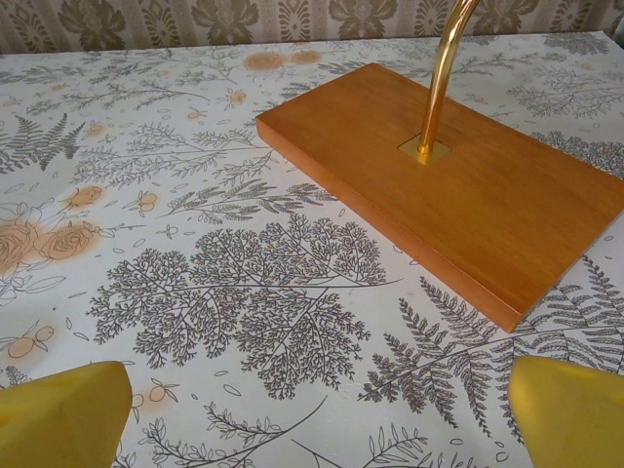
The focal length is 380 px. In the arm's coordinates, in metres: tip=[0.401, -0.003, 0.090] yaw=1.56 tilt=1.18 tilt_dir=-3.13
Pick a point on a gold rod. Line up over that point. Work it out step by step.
Gold rod: at (458, 19)
Going straight down, the gripper lands at: (327, 454)
Gap right in the image ≈ 0.072 m
Gap up in the image ≈ 0.166 m
Image right, in the arm's axes = (cos(yaw), sin(yaw)) = (cos(1.56), sin(1.56)) = (0.011, 1.000)
Image up, in the arm's axes = (-sin(yaw), cos(yaw)) = (-1.000, 0.011)
Move = gap right · image right + gap up · image up = 0.072 · (0.011, 1.000) + 0.166 · (-1.000, 0.011) = (-0.165, 0.074) m
Goal = tip + move = (0.401, -0.003) + (-0.165, 0.074) = (0.236, 0.071) m
Length of the move = √((-0.165)² + 0.074²) = 0.181 m
Lined up to begin with (within 0.02 m)? 0.181 ≥ 0.02, so no
